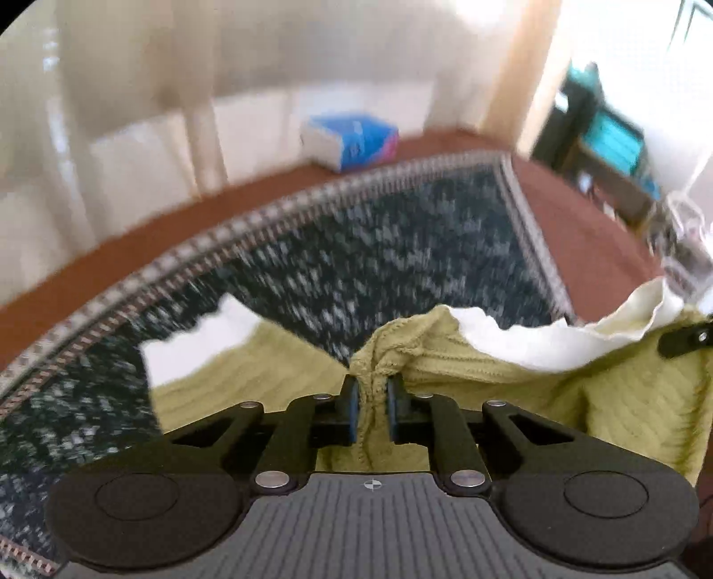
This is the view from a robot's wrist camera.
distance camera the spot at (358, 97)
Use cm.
49.7
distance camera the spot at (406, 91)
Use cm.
55.9
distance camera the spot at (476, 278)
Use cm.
35.3
